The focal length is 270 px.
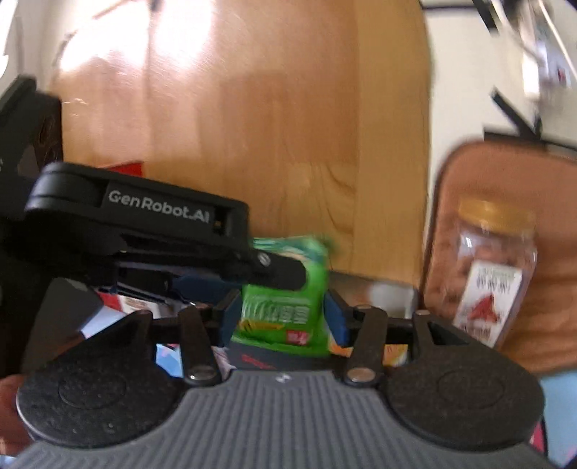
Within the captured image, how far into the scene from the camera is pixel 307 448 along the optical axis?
1.39 inches

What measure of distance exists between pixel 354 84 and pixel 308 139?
91 mm

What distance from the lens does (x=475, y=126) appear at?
250 millimetres

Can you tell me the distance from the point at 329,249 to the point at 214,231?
0.28m

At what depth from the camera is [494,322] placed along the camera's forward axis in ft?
0.65

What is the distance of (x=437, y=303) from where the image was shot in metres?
0.23

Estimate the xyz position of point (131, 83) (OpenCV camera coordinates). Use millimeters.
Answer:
(-257, -252, 353)

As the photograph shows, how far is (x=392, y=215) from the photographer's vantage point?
324 mm

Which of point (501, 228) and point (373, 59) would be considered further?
point (373, 59)

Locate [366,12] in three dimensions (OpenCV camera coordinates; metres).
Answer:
(0.105, -0.269, 0.235)

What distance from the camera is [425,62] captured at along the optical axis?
0.798 ft

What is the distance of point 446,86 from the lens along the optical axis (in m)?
0.25

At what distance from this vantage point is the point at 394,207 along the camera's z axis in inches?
12.56

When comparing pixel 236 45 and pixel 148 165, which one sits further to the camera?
pixel 148 165

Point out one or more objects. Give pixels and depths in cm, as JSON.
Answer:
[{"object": "tan cushioned case", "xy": [469, 169], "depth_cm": 25.9}]

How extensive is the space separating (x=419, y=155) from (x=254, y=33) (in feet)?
0.87

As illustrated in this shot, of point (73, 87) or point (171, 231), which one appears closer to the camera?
point (171, 231)

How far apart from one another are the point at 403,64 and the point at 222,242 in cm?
30.5
